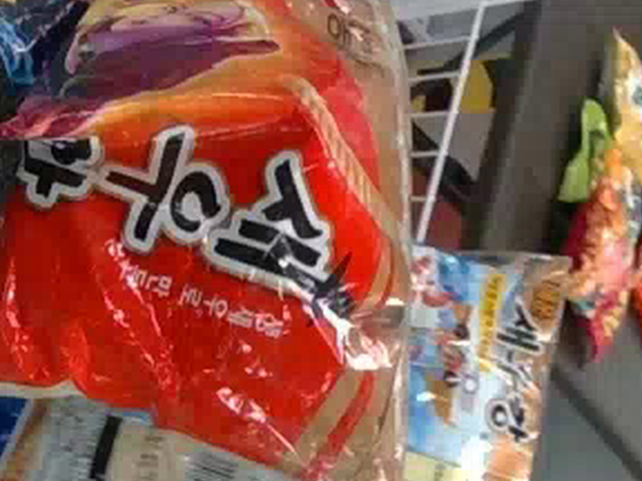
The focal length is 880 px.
what is distance between the spot at (446, 459) and the spot at (556, 156)
(in centimeters)

94.6

what is distance between the spot at (620, 45) and the spot at (16, 408)
(in centimeters)

113.9

what is distance between the spot at (440, 384) and the spot at (139, 421)
(in centimeters)

11.6

Distance of the spot at (139, 421) from the lens (centimeters)?

35.0

